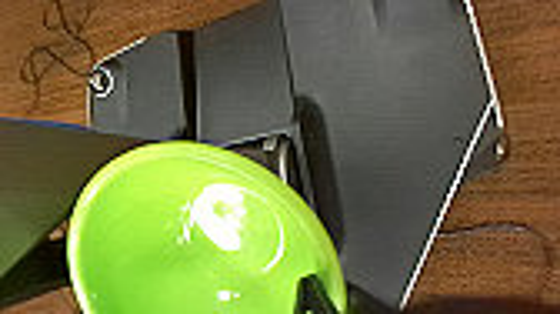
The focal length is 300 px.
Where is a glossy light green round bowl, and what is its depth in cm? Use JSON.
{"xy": [198, 238], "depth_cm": 15.3}
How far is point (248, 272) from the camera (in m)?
0.152
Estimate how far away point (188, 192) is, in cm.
13.9
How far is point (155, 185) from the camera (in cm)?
12.7
